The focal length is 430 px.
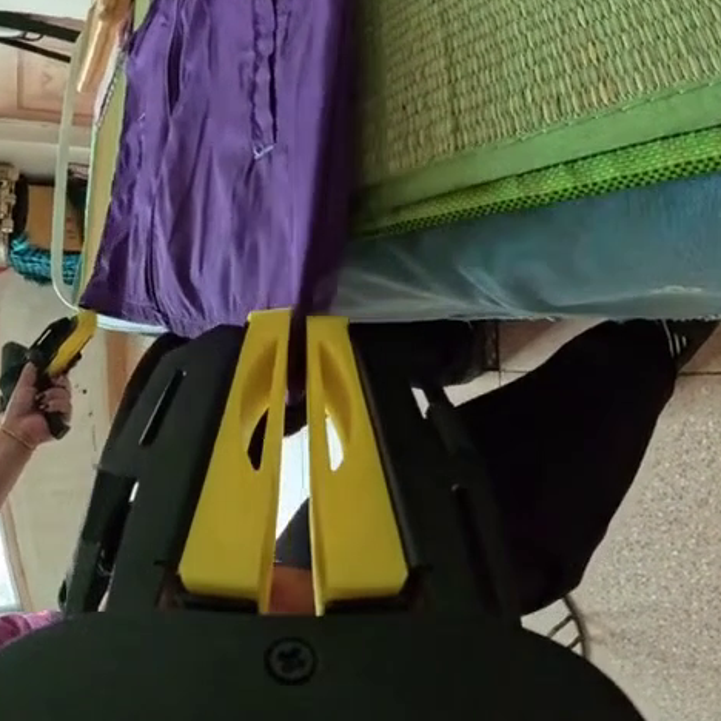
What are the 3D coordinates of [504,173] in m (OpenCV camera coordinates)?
(0.050, -0.062, 0.136)

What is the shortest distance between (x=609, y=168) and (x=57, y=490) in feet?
11.588

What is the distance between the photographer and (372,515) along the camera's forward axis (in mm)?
72

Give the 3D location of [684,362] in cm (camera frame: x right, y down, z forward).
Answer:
(44.5, 1.1, 50.9)

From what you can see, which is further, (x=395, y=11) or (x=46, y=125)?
(x=46, y=125)

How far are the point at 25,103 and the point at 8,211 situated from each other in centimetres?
61.3

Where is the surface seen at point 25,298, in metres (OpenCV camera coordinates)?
(-2.293, -0.402, 2.393)

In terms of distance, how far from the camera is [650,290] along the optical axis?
15.9 centimetres

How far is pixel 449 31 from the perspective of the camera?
0.141m

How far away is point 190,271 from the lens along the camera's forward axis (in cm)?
33.8

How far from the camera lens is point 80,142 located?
5.744ft

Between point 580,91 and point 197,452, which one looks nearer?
point 197,452

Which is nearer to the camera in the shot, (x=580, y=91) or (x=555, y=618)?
(x=580, y=91)

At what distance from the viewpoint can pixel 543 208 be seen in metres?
0.141

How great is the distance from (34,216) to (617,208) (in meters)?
2.686

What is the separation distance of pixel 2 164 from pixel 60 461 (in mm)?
2076

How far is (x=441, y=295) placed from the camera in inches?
8.66

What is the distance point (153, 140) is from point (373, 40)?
375 millimetres

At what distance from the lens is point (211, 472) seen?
7.4 centimetres

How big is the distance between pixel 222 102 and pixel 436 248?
0.741ft

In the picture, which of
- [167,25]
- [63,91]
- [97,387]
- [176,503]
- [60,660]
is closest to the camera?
[60,660]

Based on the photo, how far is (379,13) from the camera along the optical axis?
0.549 feet

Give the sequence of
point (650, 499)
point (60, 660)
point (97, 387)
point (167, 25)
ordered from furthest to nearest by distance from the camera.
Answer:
point (97, 387) → point (650, 499) → point (167, 25) → point (60, 660)
